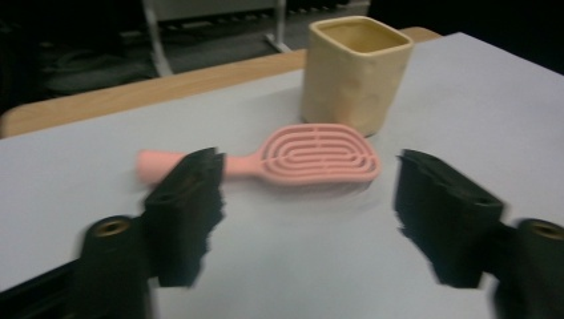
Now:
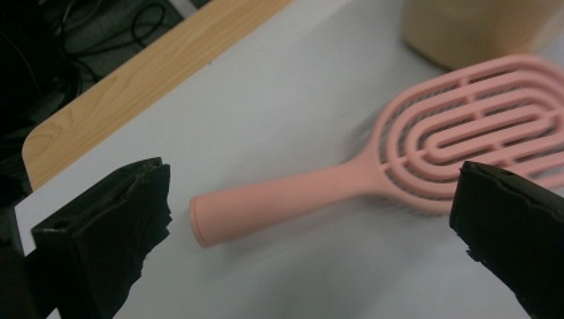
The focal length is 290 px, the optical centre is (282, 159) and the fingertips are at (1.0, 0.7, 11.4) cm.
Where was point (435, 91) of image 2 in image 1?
[300, 130]
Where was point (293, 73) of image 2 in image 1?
[231, 115]
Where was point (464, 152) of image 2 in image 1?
[307, 159]
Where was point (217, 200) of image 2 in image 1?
[155, 153]
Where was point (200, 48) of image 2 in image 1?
[175, 92]
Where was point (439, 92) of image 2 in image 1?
[302, 131]
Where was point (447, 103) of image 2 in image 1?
[304, 137]
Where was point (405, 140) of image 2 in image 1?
[278, 150]
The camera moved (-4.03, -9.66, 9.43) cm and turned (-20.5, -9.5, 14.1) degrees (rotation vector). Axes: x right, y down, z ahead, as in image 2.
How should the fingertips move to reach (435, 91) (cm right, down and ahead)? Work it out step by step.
Same point in image 1: (300, 130)
Lens distortion: small
Corrected for the turn = (300, 130) rotated by (20.5, 9.5, -14.1) degrees = (331, 4)
Disparity in x = 331 - 435 = -104 px
Pixels from centre = 331 - 282 = 49 px
Depth = (focal length * move right - pixels from centre * move ahead) / disparity = (290 * (-4.03) - 49 * 9.43) / (-104) = (-1168.7 - 462.07) / (-104) = -1630.77 / (-104) = 15.7 cm
Right of the camera: about 8.4 cm
Down from the camera: about -3.8 cm
From the fingertips = (right, down, depth) - fingertips = (8.4, -3.8, 15.7) - (1.0, 0.7, 11.4) = (7.4, -4.5, 4.3) cm
Between the fingers? no
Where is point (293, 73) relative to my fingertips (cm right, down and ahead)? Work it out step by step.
Same point in image 1: (231, 115)
Lens distortion: small
Corrected for the turn = (231, 115) rotated by (20.5, 9.5, -14.1) degrees = (253, 10)
Disparity in y = 10 - 73 = -63 px
Pixels from centre = 10 - 159 = -149 px
Depth = (focal length * move down - pixels from centre * move ahead) / disparity = (290 * (-9.66) - (-149) * 9.43) / (-63) = (-2801.4 - (-1405.07)) / (-63) = -1396.33 / (-63) = 22.2 cm
Right of the camera = (x - centre x) * depth / focal length = (293 - 282) * 22.2 / 290 = 0.8 cm
Down from the camera = (y - centre y) * depth / focal length = (73 - 159) * 22.2 / 290 = -6.6 cm
From the fingertips = (right, down, depth) - fingertips = (0.8, -6.6, 22.2) - (1.0, 0.7, 11.4) = (-0.2, -7.3, 10.8) cm
Between the fingers? no
